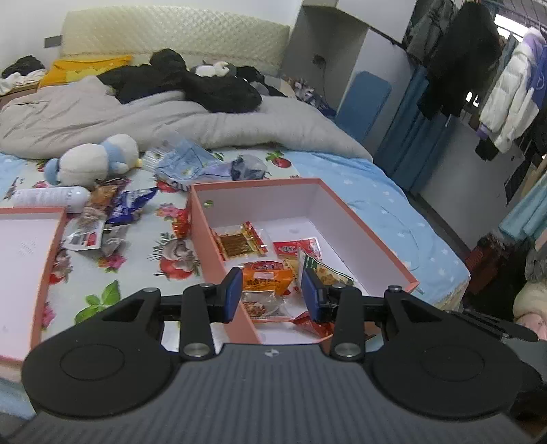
Q1. Along the viewing direction, how far away is the orange pack near [268, 277]? No need to be exact. Tell me briefly. Don't guess: give skip if it isn't shown.
A1. Roughly 43cm.

Q2. Find the bed. Give the pixel, then the depth in centimetres. Don't guess: give skip if it isn't shown.
A2. [393, 202], 90cm

Q3. Point to any box. Don't guess: give skip if it isn't shown.
A3. [369, 236]

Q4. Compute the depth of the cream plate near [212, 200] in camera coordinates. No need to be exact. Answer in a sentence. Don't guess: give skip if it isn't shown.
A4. skip

